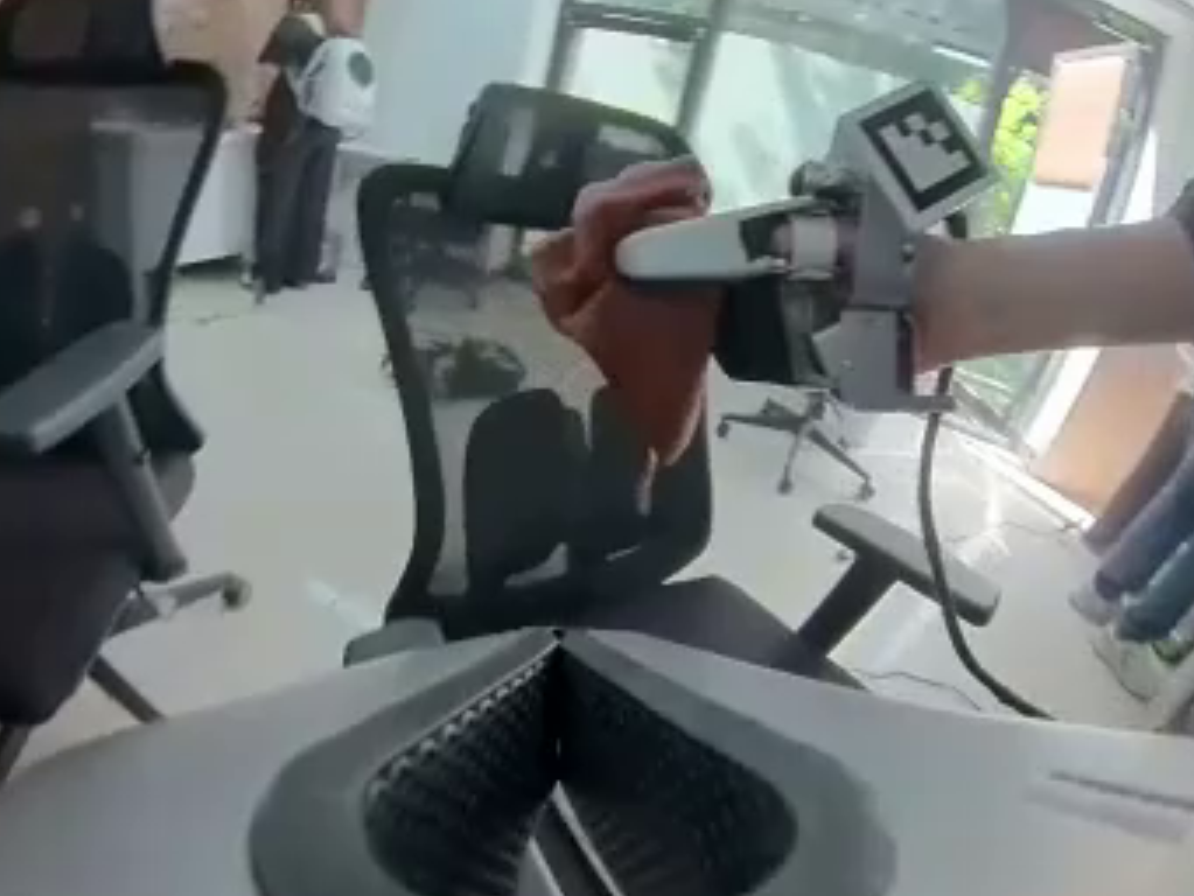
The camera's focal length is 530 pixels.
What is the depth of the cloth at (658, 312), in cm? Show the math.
Real size ~ 8.3 cm
Edge pixels: (555, 323), (719, 307)
Size in the image = sqrt((719 - 555)**2 + (323 - 307)**2) = 165 px
Depth = focal length * real size / size in the image = 530 * 8.3 / 165 = 26.7 cm
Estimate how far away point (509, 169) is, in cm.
58.4
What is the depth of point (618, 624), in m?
0.66
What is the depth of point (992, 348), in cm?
21.8
